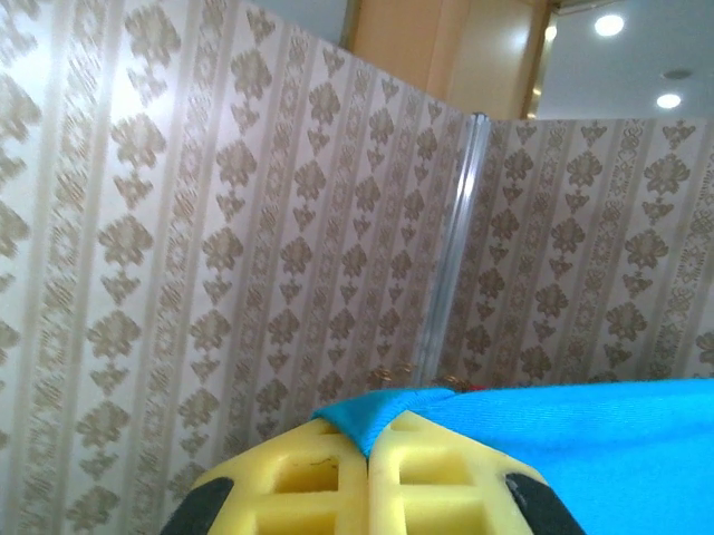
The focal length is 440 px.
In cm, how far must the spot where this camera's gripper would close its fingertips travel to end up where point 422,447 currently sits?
2.4

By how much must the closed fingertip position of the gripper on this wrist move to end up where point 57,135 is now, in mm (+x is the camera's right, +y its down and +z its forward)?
(-362, -192, 417)

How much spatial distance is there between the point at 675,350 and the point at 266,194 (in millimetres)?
740

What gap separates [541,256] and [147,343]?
0.758 m

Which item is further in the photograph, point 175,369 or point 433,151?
point 433,151

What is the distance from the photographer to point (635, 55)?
2.685 meters

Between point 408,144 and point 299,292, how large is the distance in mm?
383

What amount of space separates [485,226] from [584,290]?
259 millimetres

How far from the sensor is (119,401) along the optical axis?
629 mm

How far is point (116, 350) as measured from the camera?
24.02 inches

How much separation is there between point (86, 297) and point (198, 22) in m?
0.398

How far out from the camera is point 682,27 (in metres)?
2.573

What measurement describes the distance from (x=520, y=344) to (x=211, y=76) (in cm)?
77.8

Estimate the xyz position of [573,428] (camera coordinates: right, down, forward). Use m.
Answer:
(0.074, 0.056, 0.150)

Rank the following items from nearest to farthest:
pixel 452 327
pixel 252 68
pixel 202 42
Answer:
pixel 202 42 < pixel 252 68 < pixel 452 327

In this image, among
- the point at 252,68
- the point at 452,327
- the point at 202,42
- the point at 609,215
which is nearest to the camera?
the point at 202,42

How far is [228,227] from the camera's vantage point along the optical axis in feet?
2.236

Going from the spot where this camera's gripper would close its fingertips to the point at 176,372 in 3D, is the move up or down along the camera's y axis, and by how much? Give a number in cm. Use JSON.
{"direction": "down", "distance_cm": 13.0}

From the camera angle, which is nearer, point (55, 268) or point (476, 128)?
point (55, 268)

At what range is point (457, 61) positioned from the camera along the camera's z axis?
7.158 ft

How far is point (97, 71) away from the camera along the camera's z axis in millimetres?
523

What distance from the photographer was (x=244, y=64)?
641 mm

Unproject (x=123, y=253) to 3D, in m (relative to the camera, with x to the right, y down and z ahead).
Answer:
(-0.324, -0.020, 0.589)

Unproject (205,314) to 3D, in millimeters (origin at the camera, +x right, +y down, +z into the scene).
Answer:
(-246, 74, 689)

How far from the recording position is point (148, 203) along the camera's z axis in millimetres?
596

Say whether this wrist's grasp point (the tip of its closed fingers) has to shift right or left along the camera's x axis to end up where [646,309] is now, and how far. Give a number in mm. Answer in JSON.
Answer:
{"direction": "right", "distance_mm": 507}

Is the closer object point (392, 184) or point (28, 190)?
point (28, 190)
